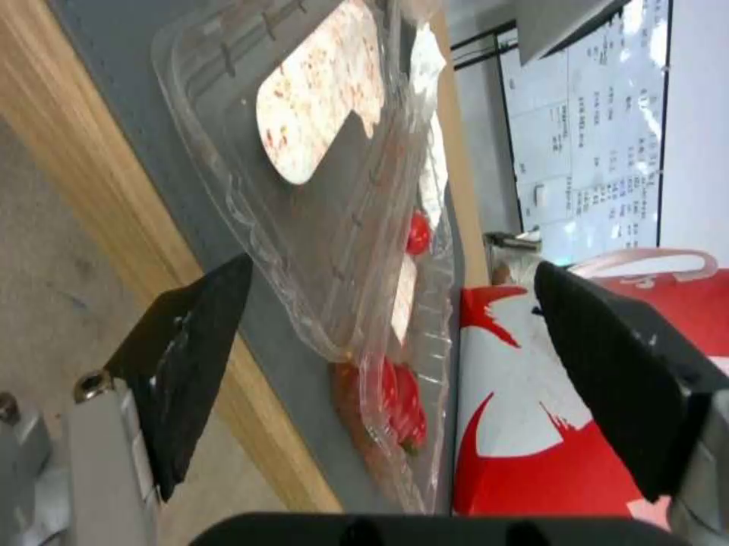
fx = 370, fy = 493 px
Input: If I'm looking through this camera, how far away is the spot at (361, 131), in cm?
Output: 23.5 cm or so.
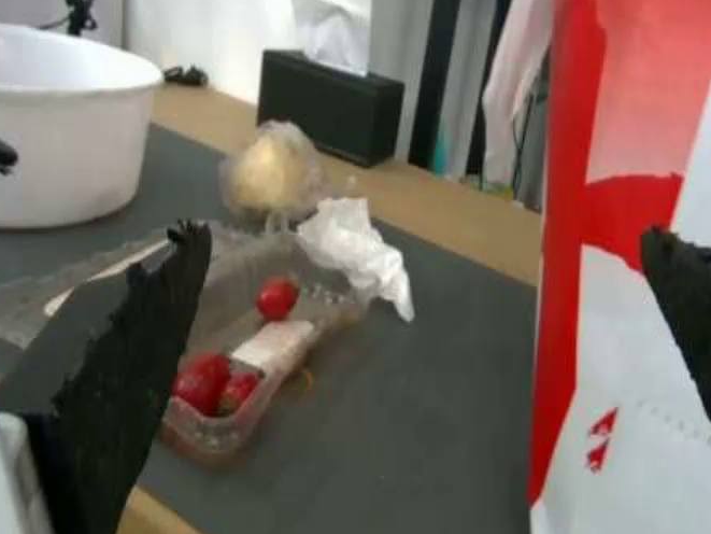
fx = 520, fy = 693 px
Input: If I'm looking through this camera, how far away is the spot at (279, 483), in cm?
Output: 27.8 cm or so.
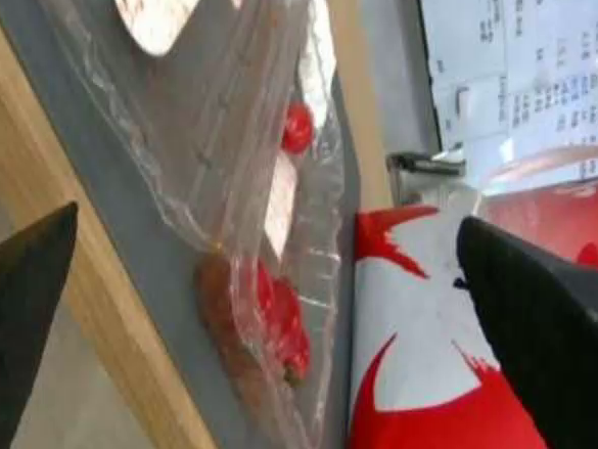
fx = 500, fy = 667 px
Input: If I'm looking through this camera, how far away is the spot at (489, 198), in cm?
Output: 42.0 cm or so.
